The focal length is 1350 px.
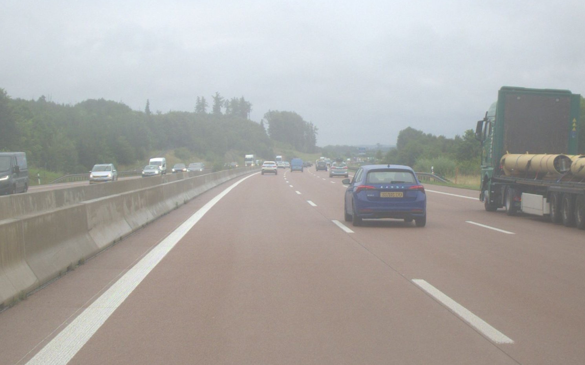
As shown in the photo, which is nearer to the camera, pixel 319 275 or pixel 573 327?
pixel 573 327

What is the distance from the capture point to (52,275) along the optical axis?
635 inches

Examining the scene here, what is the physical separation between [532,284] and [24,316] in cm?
706

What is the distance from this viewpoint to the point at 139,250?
22.7 m

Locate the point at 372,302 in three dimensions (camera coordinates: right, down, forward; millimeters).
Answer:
(878, 1299, 14730)

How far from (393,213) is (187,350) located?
1889 cm

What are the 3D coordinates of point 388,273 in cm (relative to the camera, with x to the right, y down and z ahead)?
(133, 125, 1856)

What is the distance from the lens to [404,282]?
1712 cm

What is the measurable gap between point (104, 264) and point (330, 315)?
22.2 ft

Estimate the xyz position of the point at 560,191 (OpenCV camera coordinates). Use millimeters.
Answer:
(7003, 224, 35296)

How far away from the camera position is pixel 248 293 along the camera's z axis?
15.5m

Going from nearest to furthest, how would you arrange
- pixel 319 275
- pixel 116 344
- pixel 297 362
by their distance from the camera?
1. pixel 297 362
2. pixel 116 344
3. pixel 319 275

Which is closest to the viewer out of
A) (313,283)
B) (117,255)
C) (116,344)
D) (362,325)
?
(116,344)

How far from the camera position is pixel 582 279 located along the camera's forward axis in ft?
58.9

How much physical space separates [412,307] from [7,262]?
4249mm

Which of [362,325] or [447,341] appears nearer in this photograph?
[447,341]

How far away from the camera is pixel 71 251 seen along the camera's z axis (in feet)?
60.0

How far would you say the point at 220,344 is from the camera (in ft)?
36.7

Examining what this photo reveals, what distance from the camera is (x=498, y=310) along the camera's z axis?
558 inches

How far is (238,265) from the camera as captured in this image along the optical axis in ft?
64.7

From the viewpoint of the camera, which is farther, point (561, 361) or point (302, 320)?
point (302, 320)

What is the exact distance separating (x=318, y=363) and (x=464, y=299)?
5266 millimetres

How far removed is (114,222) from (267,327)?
11814 millimetres
